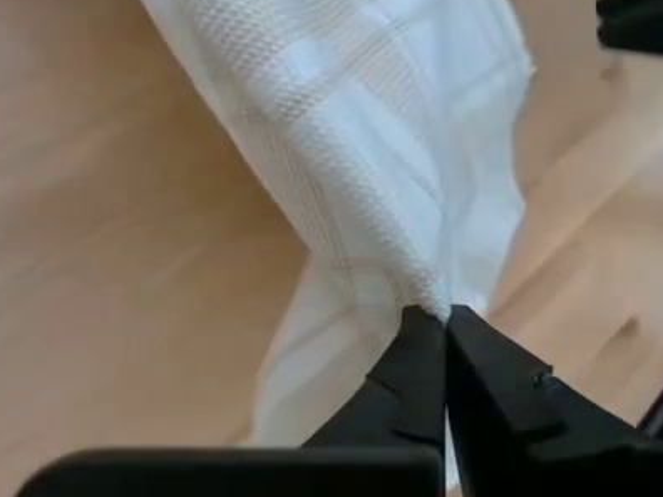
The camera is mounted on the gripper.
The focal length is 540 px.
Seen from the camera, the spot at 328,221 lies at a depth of 11.9 cm.
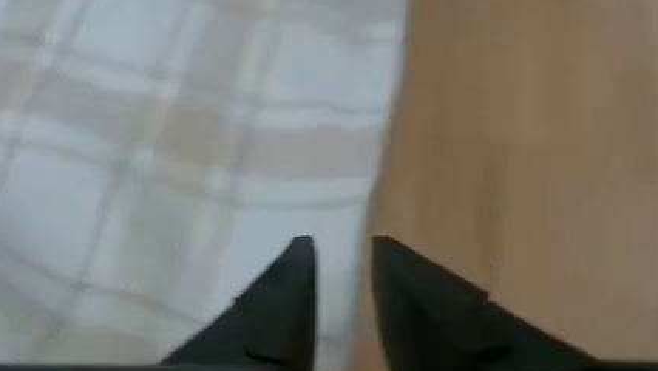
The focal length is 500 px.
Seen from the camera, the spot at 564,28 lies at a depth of 22.0 cm.
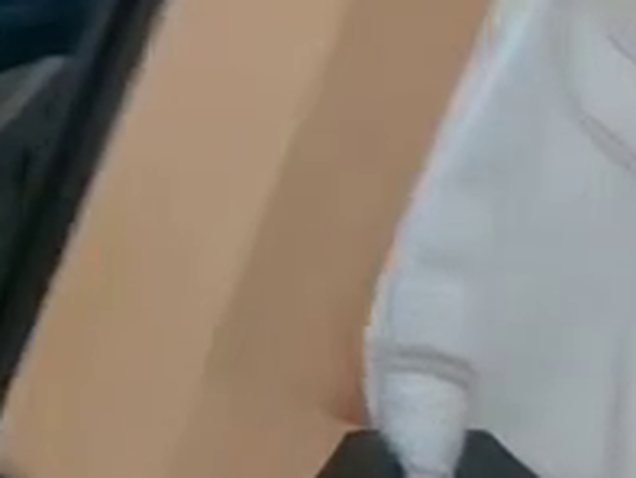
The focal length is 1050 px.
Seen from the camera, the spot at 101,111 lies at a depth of 24.8 cm.
